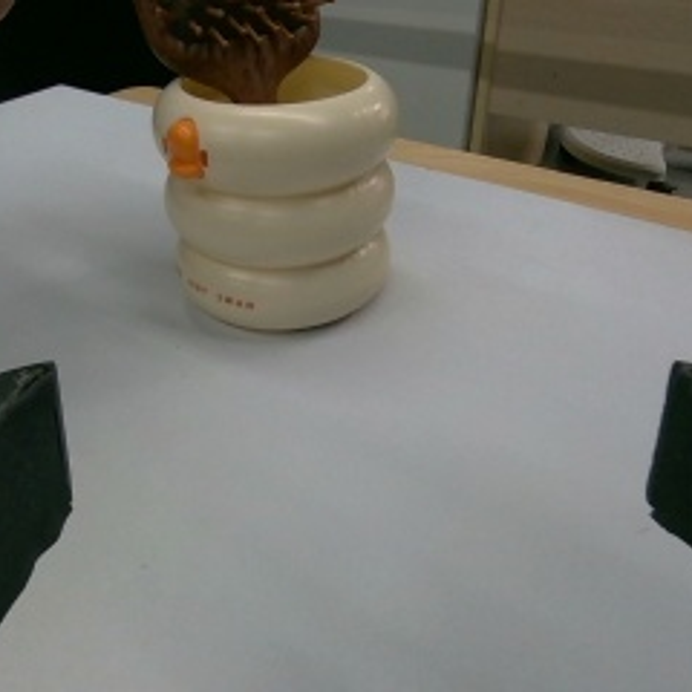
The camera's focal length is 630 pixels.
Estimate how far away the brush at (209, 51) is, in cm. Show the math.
Physical size ≈ 6.5 cm
Opposite edges: (154, 51), (309, 51)
Size in the image = 309 - 154 = 155 px
Distance from the camera = focal length × physical size / size in the image = 630 × 6.5 / 155 = 26.4 cm
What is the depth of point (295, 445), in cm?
23.0
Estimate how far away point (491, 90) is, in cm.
141.2
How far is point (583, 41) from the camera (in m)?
1.249
